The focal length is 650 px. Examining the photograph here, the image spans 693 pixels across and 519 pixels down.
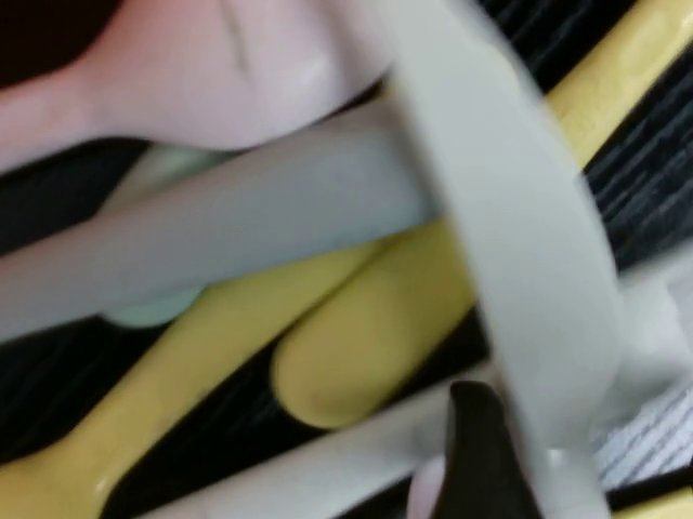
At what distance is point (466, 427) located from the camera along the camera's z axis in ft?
0.305

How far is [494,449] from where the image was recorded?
0.087 m

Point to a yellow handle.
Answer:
(357, 358)

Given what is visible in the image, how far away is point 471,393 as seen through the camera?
0.345 ft

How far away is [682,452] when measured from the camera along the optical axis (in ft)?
0.478
